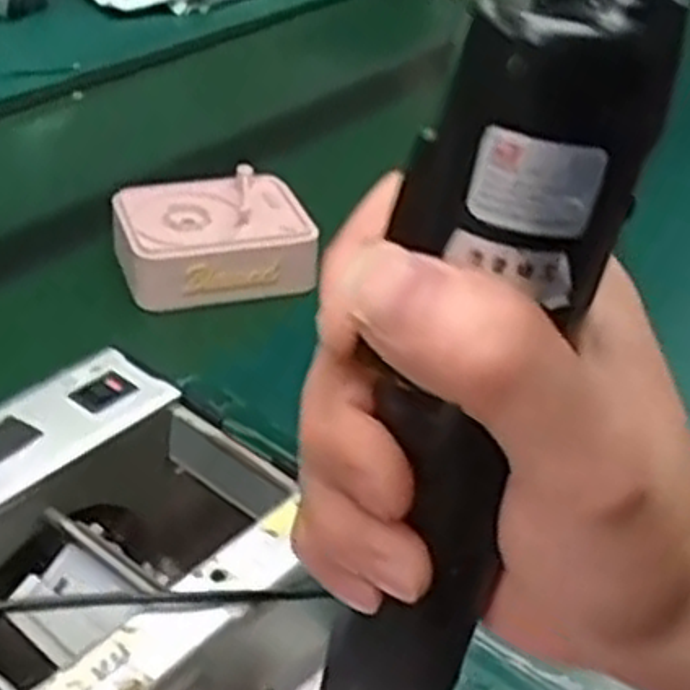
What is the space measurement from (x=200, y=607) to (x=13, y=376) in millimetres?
493

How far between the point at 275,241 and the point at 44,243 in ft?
0.57

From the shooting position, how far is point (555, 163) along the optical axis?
182mm

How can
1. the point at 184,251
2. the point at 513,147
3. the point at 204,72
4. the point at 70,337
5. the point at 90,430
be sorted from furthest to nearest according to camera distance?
the point at 204,72
the point at 70,337
the point at 184,251
the point at 90,430
the point at 513,147

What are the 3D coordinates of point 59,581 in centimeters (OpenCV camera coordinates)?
(-9.2, 7.7, 34.2)

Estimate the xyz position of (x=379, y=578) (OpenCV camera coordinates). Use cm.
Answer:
(0.8, 5.0, 22.9)

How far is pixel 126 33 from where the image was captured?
1.13 m

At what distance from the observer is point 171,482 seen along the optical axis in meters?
0.39

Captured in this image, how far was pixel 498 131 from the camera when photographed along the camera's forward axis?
0.598 ft

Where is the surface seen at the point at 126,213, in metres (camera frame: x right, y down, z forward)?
(-0.147, -0.088, 0.724)

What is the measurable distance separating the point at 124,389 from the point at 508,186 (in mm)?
224

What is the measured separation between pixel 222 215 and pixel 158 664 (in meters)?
0.48

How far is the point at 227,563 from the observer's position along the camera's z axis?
320 mm

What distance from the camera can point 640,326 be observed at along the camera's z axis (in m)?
0.23

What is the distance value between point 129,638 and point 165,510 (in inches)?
3.90

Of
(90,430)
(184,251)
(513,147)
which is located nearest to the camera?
(513,147)

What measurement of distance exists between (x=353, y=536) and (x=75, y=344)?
57.7 centimetres

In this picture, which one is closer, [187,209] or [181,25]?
[187,209]

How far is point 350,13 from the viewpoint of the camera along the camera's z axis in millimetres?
1184

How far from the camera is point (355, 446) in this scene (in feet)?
0.73

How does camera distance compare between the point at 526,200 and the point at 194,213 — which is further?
the point at 194,213

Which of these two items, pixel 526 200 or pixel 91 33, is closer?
pixel 526 200

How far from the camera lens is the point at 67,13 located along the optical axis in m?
1.16
